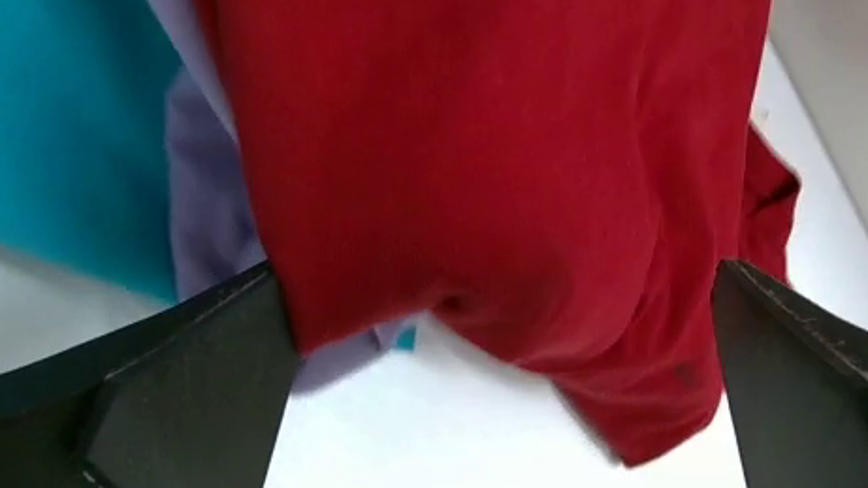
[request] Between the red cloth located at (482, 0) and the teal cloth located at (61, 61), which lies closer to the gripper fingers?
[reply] The red cloth.
